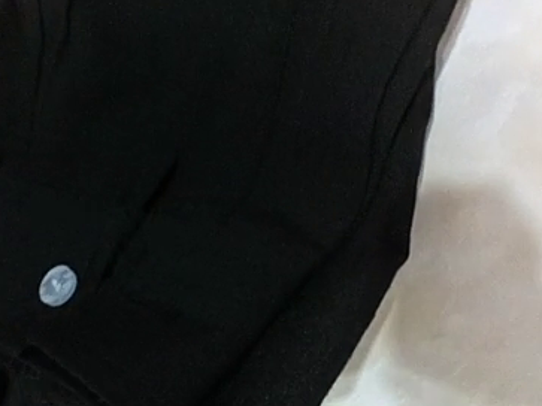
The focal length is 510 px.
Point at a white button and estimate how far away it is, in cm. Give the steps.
Pixel: (60, 282)
Opposite edges: (42, 302), (72, 272)
Size in pixels = √((72 − 42)² + (302 − 272)²) = 42 px
Real size ≈ 1.2 cm
Distance from the camera = focal length × real size / size in pixels = 510 × 1.2 / 42 = 14.6 cm
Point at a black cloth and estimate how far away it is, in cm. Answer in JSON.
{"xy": [150, 78], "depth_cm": 13.8}
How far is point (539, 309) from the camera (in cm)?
10.6
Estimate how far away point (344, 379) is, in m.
0.134
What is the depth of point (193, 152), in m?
0.135
